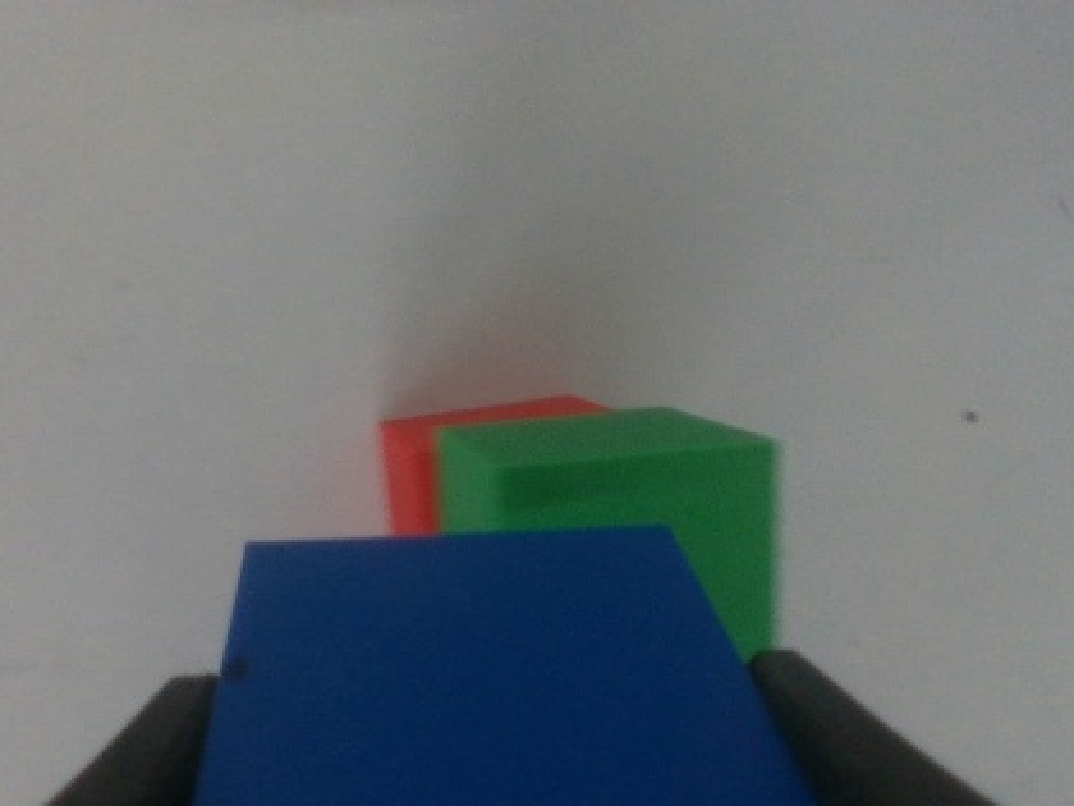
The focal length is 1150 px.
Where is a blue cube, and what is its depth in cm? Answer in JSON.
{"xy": [494, 756], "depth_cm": 9.7}
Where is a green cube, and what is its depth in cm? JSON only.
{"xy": [638, 464], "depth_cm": 18.9}
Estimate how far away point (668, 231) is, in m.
0.28
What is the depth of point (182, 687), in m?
0.12
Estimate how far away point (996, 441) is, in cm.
30.8
